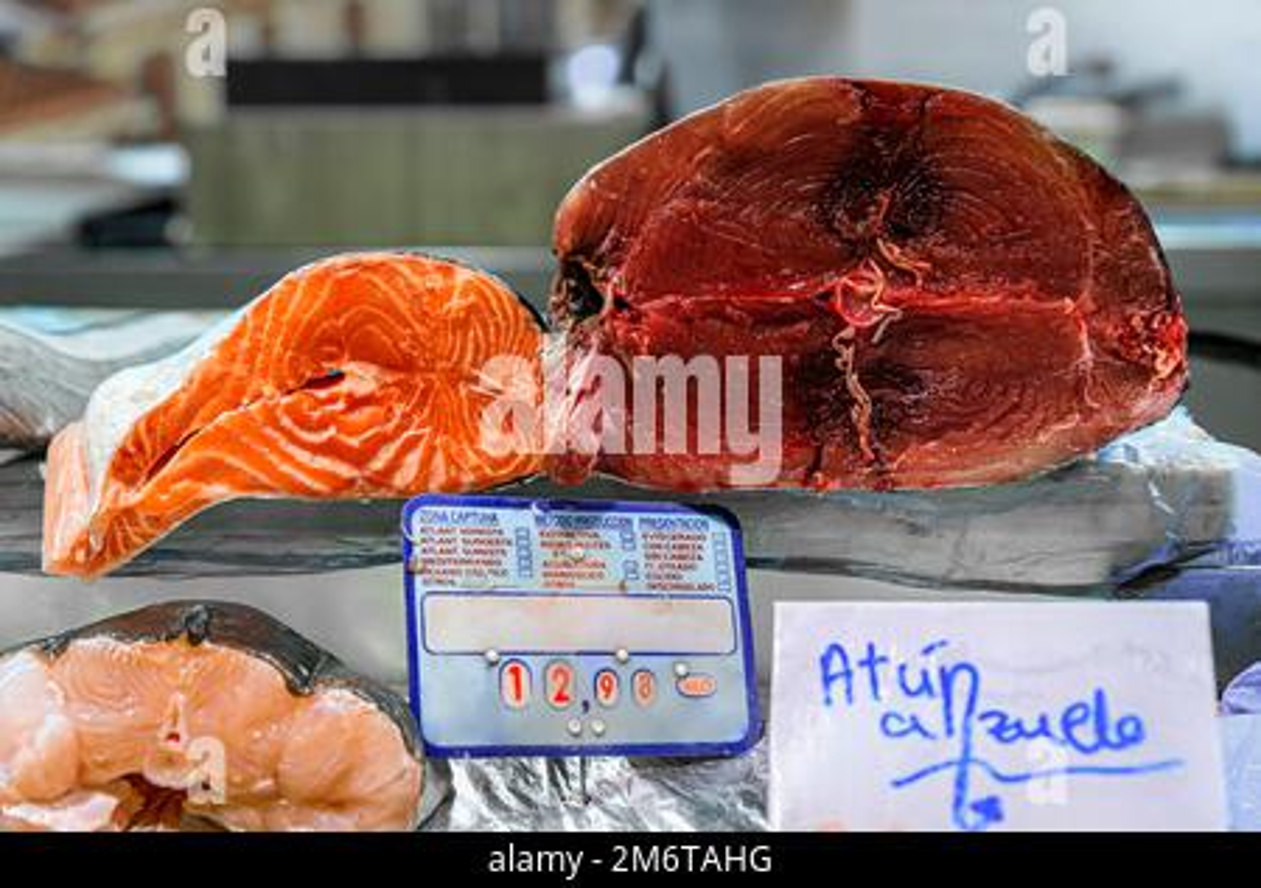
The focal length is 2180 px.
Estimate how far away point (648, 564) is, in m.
0.764
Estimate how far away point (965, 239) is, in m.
0.763
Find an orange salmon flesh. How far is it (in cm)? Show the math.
Location: (301, 404)
Edge pixels: (49, 494), (536, 326)
Apparent size = √((536 - 49)² + (494 - 326)²) = 515 px
Actual size ≈ 18.0 cm
Distance = focal length × actual size / apparent size = 2180 × 18.0 / 515 = 76.2 cm
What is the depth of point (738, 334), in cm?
76.5
